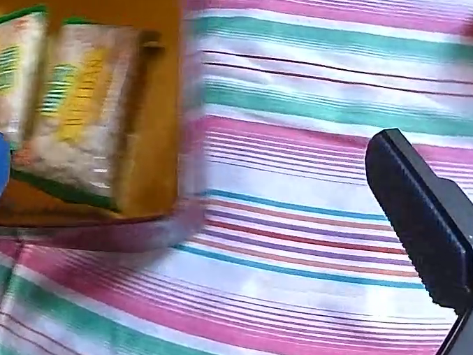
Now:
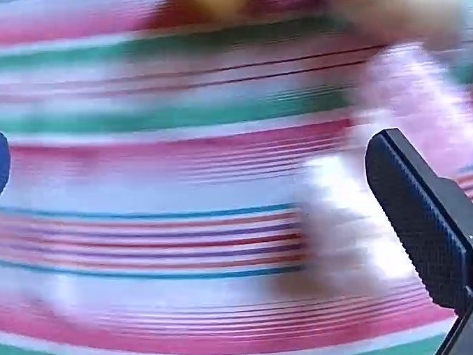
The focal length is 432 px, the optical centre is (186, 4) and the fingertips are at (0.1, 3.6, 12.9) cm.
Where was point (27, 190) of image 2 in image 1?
[339, 187]
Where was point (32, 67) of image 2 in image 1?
[342, 48]
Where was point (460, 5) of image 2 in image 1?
out of view
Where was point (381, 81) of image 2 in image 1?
out of view
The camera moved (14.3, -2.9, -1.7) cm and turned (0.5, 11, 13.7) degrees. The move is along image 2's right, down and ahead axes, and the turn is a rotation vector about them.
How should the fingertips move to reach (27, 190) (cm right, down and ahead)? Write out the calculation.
In image 1: (339, 187)
Lens distortion: too large to triangulate
Estimated depth ≈ 20.8 cm
Right of the camera ≈ -8.7 cm
Down from the camera ≈ 10.1 cm
From the fingertips = (right, down, depth) - fingertips = (-8.7, 10.1, 20.8) - (0.1, 3.6, 12.9) = (-8.8, 6.5, 7.9) cm
Would the fingertips close on that exact spot? no
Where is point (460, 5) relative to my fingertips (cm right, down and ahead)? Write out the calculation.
In image 1: out of view, so can't triangulate
Estimated depth ≈ 17.9 cm
Right of the camera ≈ 13.3 cm
Down from the camera ≈ 0.1 cm
From the fingertips = (right, down, depth) - fingertips = (13.3, 0.1, 17.9) - (0.1, 3.6, 12.9) = (13.2, -3.5, 5.0) cm
Would the fingertips close on that exact spot? no
